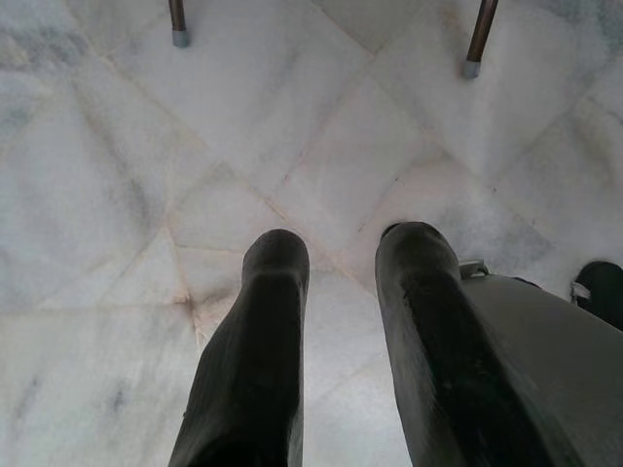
depth of the surface at (x=437, y=116) ... 56.4 cm
the surface at (x=473, y=215) camera range ... 56.7 cm
distance from the surface at (x=214, y=230) to the surface at (x=437, y=116) ... 36.5 cm
sensor-to-surface at (x=513, y=172) distance ... 56.2 cm
direct distance the surface at (x=492, y=139)–the surface at (x=473, y=215) ... 11.1 cm
range the surface at (x=197, y=305) to the surface at (x=513, y=172) ... 50.4 cm
the surface at (x=431, y=133) distance from lens ... 56.6 cm
